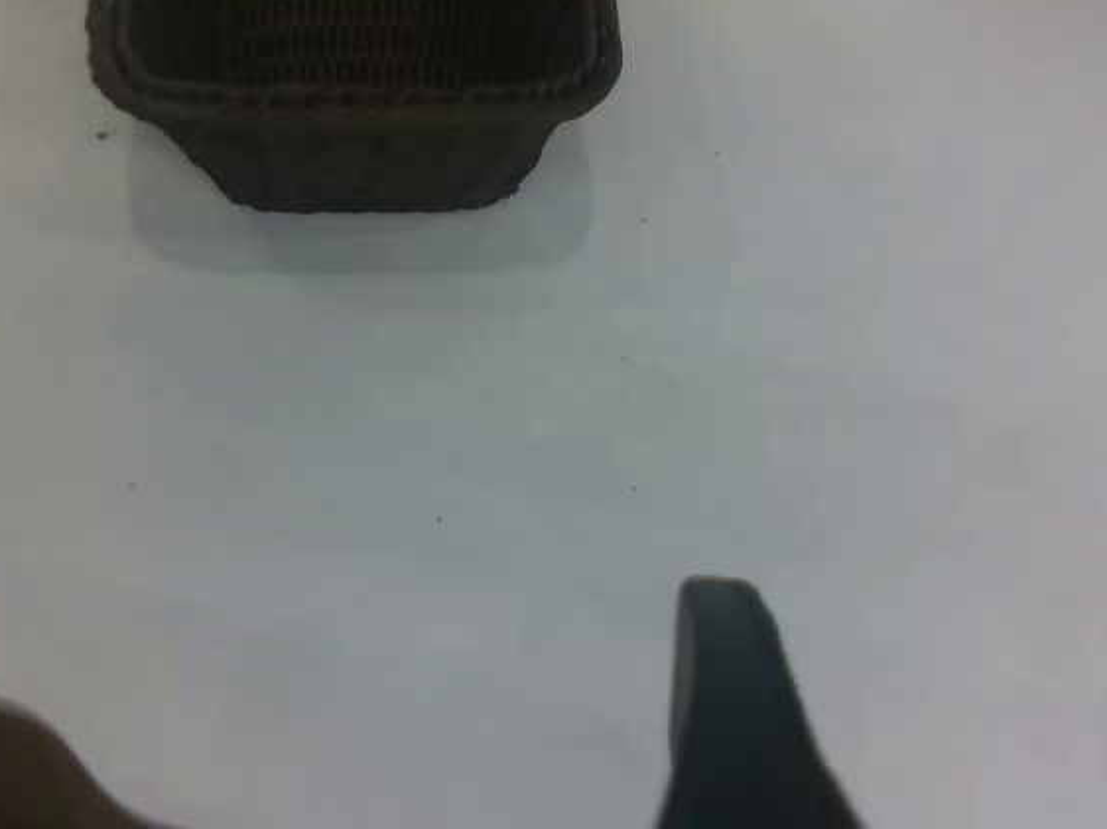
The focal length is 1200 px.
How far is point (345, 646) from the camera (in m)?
0.432
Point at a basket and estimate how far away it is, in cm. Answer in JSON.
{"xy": [345, 46], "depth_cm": 57.1}
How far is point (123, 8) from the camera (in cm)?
44.5
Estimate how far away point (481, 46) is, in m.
0.580
